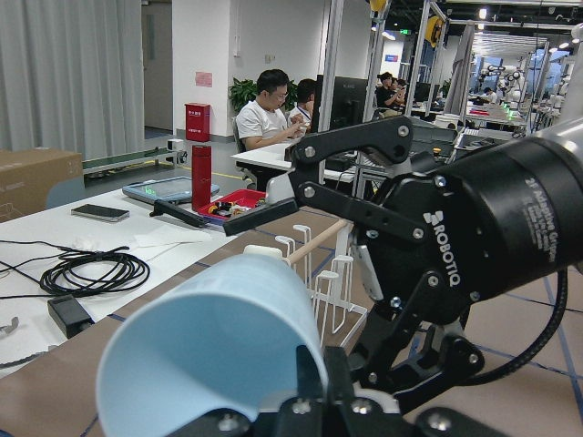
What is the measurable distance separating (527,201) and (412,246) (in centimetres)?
5.5

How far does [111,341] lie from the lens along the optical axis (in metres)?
0.16

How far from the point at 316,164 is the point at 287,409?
0.12 m

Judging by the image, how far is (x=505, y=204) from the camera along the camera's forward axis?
192 millimetres

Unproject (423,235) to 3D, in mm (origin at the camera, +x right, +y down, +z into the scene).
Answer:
(61, 8, 202)

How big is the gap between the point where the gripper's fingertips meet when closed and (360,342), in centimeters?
6.8

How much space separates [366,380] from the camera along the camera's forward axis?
0.21 m

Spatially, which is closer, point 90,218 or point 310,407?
point 310,407

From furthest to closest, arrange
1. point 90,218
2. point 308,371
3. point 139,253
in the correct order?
point 90,218
point 139,253
point 308,371

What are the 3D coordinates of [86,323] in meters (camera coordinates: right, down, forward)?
(-0.377, 0.191, 0.759)

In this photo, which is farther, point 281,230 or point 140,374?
point 281,230

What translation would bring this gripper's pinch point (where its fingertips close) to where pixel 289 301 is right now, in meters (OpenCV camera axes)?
(-0.014, -0.026, 0.004)

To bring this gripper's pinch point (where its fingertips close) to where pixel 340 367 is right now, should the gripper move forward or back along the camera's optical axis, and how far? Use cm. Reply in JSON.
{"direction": "back", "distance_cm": 2.1}

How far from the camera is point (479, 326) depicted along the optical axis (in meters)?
0.78

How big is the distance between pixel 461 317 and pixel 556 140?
101 mm

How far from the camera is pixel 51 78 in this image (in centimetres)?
349.3

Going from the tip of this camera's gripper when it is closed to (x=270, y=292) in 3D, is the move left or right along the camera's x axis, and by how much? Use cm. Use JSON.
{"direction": "left", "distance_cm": 2.2}

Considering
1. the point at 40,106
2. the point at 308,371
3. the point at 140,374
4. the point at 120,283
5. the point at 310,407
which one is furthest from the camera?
the point at 40,106

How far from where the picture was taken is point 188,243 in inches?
46.36

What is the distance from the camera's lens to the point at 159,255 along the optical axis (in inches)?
43.07

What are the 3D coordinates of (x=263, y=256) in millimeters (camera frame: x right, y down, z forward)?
(-16, 19, 208)

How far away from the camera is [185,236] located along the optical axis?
122.1cm

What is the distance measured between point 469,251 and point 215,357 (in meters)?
0.13

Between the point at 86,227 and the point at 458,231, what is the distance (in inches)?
48.06

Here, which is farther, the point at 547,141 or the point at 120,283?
the point at 120,283

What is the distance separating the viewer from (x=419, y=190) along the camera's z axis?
20.6 cm

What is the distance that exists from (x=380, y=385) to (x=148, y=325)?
0.12 m
